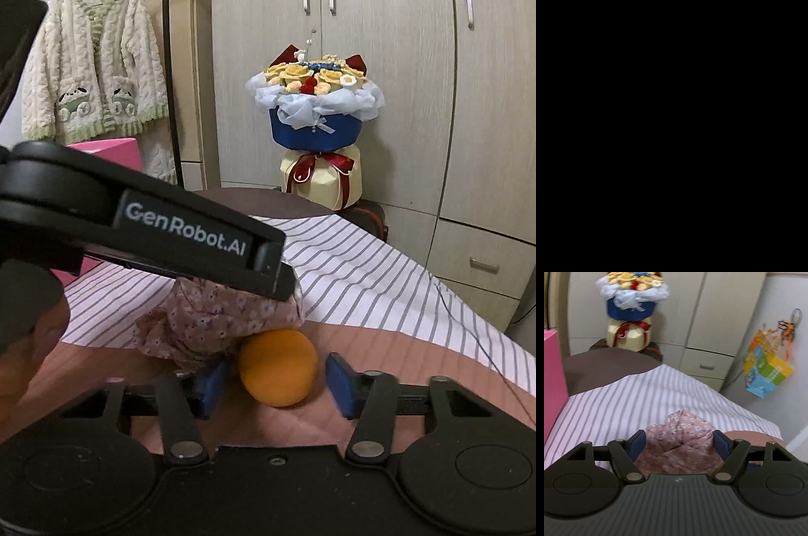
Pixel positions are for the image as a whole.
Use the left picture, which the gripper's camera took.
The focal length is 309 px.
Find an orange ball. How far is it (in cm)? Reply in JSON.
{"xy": [278, 367], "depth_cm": 14.0}
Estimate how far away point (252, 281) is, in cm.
9.2
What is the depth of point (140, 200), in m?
0.067
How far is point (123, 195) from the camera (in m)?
0.064
